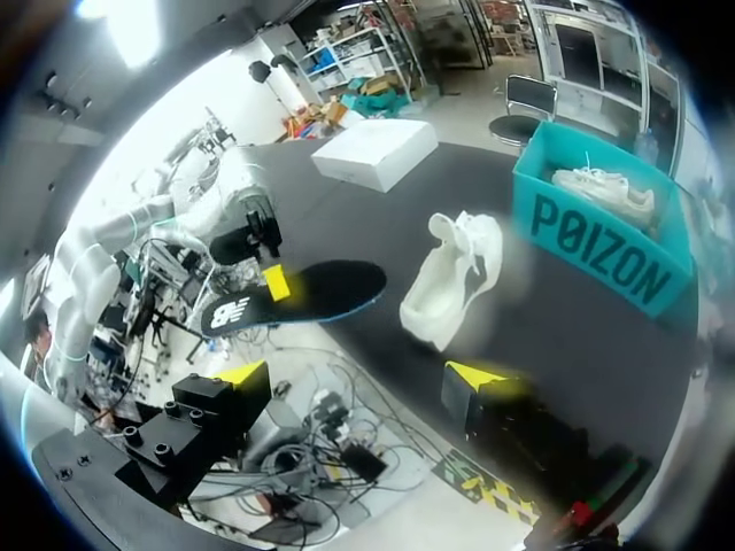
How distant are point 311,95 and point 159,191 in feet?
14.136

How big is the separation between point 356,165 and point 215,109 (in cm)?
426.1

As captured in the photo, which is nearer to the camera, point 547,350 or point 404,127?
point 547,350

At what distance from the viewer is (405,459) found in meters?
0.804

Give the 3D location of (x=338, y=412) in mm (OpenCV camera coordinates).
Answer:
(-99, 617, 995)

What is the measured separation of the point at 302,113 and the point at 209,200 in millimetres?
4985

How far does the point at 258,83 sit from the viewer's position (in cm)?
317.2

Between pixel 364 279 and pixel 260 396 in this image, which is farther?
pixel 364 279

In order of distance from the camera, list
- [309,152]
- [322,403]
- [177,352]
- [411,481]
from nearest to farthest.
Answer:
1. [411,481]
2. [322,403]
3. [309,152]
4. [177,352]

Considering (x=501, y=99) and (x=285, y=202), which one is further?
(x=501, y=99)

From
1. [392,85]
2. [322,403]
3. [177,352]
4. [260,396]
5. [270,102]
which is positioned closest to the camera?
[260,396]

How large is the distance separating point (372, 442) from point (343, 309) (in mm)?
912

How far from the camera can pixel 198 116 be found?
1.108 meters

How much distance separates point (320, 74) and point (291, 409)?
5.314 meters

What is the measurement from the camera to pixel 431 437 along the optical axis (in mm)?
829

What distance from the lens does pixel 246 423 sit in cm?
8.2

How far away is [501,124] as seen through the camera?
38.65 inches

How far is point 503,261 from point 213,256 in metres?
0.514

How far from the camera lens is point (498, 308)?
37.8cm

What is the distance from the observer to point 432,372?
14.76 inches

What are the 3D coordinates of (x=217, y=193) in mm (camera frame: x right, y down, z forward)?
(-267, -160, 380)

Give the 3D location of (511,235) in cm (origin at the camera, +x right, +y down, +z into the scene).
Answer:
(32.0, -9.0, 43.4)

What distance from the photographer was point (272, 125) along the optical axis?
3.829 metres
